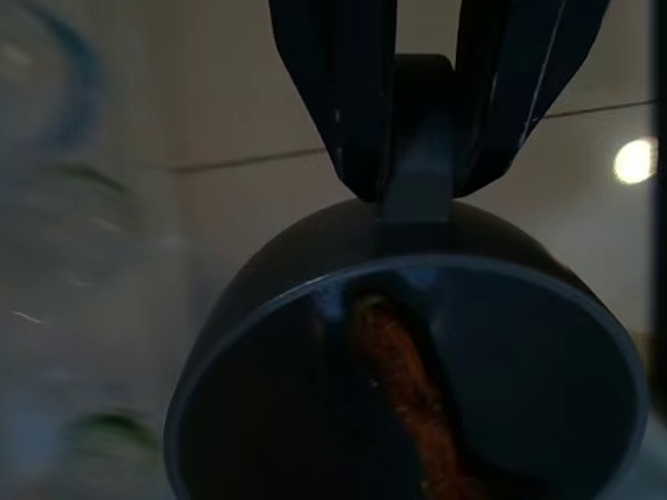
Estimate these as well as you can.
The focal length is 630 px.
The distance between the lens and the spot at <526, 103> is 7.8 centimeters.
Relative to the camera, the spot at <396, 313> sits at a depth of 18.2 centimeters.
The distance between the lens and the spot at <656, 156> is 73.4 centimeters.
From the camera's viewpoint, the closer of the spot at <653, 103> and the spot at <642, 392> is the spot at <642, 392>.
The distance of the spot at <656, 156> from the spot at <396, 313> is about 67.6 centimeters.
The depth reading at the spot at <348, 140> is 8.3 centimeters.
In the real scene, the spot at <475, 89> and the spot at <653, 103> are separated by 73.6 centimeters, point to point.
